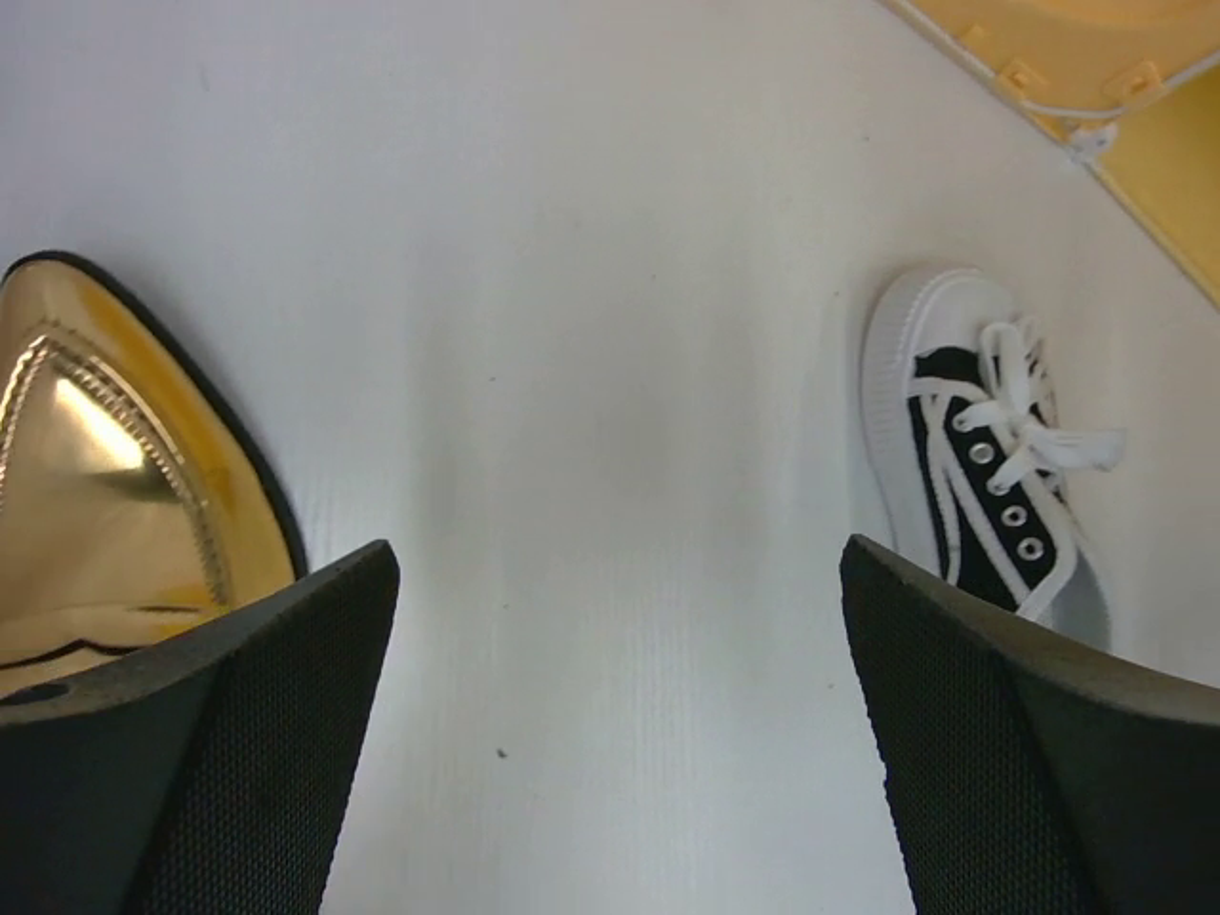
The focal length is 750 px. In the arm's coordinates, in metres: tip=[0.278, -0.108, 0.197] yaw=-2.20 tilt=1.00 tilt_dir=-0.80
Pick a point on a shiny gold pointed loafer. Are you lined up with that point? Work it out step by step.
Shiny gold pointed loafer: pixel (145, 515)
Spot straight below the gripper: (507, 543)
Gap right in the picture ≈ -0.127 m
Gap up in the picture ≈ 0.010 m
Picture right, in the arm's axes = (cos(yaw), sin(yaw)) = (cos(-2.20), sin(-2.20)) = (-0.589, -0.808)
Picture up, in the arm's axes = (-sin(yaw), cos(yaw)) = (0.808, -0.589)
Move = gap right × picture right + gap up × picture up = -0.127 × (-0.589, -0.808) + 0.010 × (0.808, -0.589) = (0.083, 0.097) m
New position = tip + move = (0.278, -0.108) + (0.083, 0.097) = (0.361, -0.011) m
Distance to move = √(0.083² + 0.097²) = 0.128 m
Lined up (within 0.02 m)? 0.128 ≥ 0.02, so no
